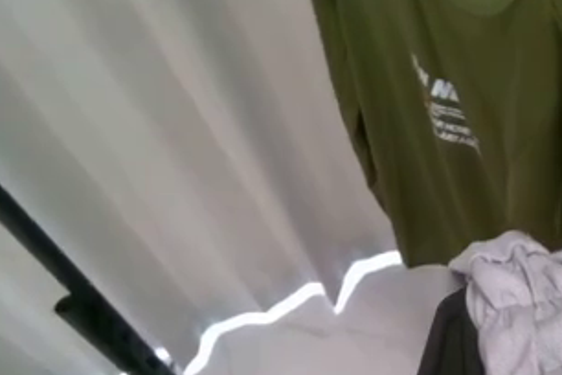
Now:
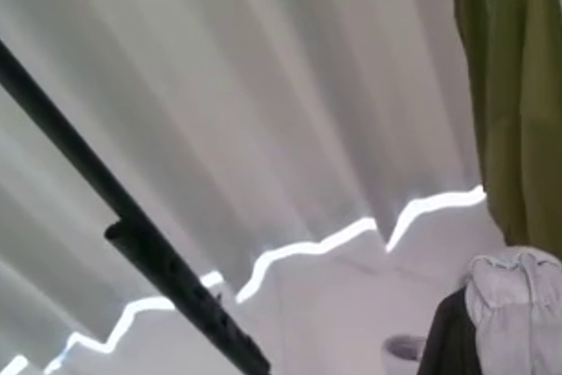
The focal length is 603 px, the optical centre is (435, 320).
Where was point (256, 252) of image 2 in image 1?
[202, 327]
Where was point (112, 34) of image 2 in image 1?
[47, 119]
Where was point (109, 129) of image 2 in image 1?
[46, 212]
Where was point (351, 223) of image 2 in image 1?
[297, 289]
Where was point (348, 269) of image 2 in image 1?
[297, 333]
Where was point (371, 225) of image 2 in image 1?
[319, 289]
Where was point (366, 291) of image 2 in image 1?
[317, 353]
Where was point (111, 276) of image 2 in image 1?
[50, 361]
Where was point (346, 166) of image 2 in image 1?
[288, 233]
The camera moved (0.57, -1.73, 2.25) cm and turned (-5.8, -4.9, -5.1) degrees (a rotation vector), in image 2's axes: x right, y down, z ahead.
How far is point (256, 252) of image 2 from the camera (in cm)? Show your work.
In image 1: (202, 327)
Lens distortion: small
Without the rotation = (202, 327) rotated by (5.8, 4.9, 5.1) degrees = (261, 248)
Parallax in x = 261 - 256 = 5 px, too small to triangulate
Depth by eye ≈ 152.5 cm
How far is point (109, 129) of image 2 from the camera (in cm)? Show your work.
In image 1: (46, 212)
Lens distortion: too large to triangulate
Depth by eye ≈ 115.9 cm
